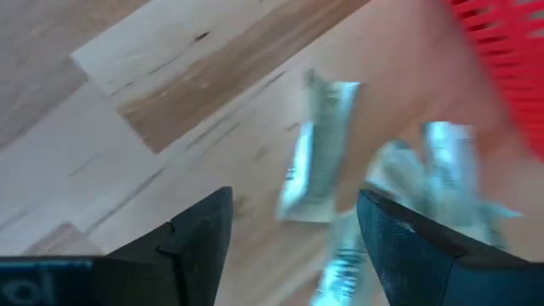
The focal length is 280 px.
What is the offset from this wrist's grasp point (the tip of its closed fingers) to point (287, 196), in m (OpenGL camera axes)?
(-0.004, 0.001, -0.010)

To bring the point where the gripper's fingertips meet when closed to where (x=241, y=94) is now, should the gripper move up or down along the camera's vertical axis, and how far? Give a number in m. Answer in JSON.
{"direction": "up", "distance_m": 0.043}

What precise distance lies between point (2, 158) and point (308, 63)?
11.5cm

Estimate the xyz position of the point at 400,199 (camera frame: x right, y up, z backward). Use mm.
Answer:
(61, -21, -131)

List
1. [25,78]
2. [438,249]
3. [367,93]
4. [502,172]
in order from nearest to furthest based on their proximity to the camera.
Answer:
[438,249]
[25,78]
[367,93]
[502,172]

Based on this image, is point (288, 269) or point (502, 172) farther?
point (502, 172)

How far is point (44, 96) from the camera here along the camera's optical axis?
9.3cm

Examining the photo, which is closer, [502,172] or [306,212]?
[306,212]

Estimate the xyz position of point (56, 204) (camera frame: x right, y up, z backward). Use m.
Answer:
(-0.079, -0.018, -0.098)

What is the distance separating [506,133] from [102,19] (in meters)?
0.191

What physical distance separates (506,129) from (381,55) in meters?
0.084

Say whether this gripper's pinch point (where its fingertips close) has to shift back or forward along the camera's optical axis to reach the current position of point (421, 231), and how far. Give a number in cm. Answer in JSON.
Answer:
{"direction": "back", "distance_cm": 3.9}

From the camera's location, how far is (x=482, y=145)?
141 mm

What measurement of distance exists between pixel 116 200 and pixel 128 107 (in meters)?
0.035

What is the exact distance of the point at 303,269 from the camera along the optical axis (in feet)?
0.420

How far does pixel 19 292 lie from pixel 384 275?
8.8 centimetres

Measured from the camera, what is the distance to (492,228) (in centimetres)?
14.3

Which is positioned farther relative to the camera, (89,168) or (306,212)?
(306,212)

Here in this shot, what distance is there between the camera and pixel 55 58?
0.091 meters

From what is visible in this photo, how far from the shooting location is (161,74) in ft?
0.329

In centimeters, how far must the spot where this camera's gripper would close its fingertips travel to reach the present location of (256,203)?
1.9

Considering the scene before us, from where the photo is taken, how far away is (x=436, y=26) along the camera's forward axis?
0.123 m

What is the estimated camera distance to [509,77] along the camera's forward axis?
0.408ft

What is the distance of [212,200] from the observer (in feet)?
0.305

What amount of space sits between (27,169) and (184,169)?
0.052 metres

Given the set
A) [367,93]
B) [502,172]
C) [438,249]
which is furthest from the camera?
[502,172]

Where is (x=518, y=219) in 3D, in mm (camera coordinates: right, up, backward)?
(141, -37, -156)
